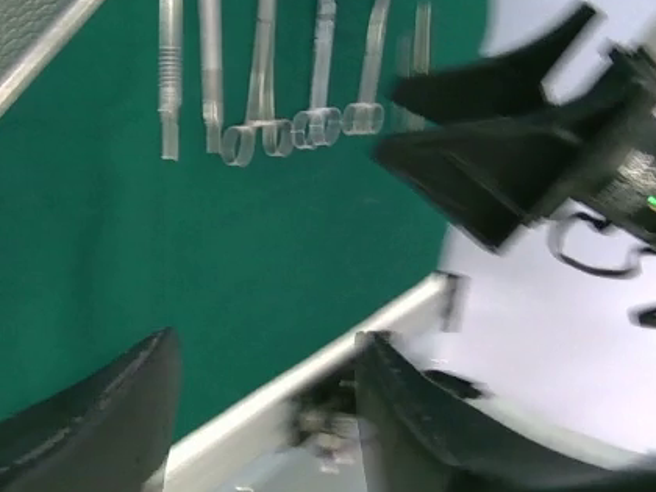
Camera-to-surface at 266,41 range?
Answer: about 16.9 inches
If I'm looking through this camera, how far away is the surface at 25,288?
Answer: about 12.6 inches
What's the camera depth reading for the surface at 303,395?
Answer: about 24.3 inches
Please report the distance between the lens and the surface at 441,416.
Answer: about 3.6 inches
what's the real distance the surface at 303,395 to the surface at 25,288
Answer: about 13.9 inches
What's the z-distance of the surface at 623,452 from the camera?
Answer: about 33.2 inches
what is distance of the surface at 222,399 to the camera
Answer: about 19.8 inches
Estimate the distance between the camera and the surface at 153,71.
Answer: about 13.9 inches
